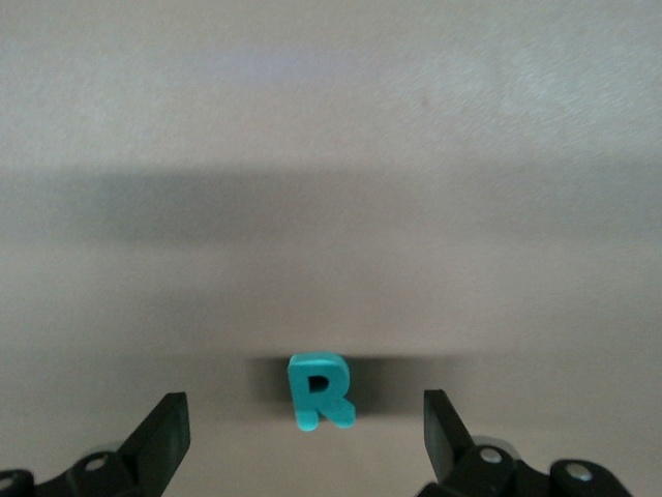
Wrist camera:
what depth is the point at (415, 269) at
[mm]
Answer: 163 millimetres
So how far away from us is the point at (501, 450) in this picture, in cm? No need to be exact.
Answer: 10 centimetres
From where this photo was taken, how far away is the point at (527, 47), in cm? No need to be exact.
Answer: 14 centimetres
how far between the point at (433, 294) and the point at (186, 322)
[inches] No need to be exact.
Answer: 4 inches
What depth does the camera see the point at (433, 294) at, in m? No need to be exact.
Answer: 0.16 metres
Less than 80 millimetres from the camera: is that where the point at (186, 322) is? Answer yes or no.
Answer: no
